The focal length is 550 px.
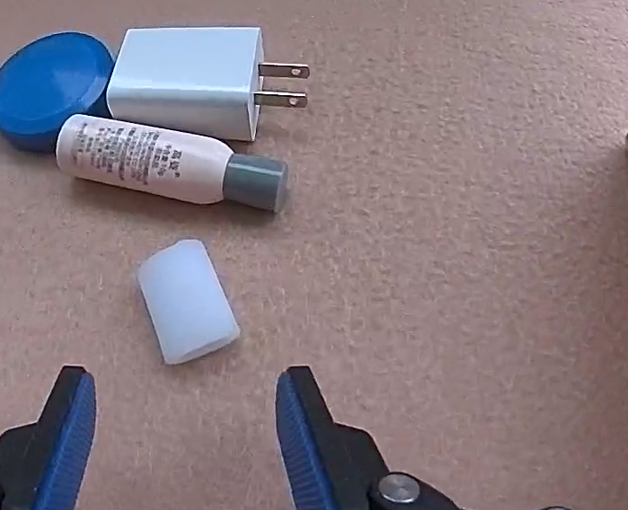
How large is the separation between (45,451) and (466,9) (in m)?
0.213

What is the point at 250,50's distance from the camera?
16.4 cm

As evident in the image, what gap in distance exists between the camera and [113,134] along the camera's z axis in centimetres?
15.5

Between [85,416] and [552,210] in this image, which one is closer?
[85,416]

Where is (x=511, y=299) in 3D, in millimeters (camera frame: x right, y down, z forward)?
(60, 13, 159)

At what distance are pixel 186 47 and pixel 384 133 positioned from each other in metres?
0.070

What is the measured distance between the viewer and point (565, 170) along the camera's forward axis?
0.581ft

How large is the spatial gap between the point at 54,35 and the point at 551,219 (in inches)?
7.44

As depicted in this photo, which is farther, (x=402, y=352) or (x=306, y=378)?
(x=402, y=352)

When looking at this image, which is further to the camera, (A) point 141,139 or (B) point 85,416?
(A) point 141,139

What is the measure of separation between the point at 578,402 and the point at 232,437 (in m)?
0.101

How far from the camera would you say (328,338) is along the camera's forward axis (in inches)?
6.01

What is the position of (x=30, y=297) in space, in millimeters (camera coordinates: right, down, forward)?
(-86, 14, 153)

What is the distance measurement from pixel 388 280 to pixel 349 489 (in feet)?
0.284

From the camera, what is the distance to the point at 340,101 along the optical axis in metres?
0.185

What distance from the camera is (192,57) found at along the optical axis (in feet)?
0.535

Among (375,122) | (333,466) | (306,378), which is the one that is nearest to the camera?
(333,466)

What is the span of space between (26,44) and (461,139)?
0.175 metres

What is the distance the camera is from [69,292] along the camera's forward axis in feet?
0.507

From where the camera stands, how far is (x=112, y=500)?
132mm

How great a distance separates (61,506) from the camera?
0.250ft

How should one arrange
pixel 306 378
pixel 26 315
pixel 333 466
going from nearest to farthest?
pixel 333 466
pixel 306 378
pixel 26 315

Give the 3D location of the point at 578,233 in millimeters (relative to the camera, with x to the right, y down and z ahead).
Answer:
(88, -6, 168)
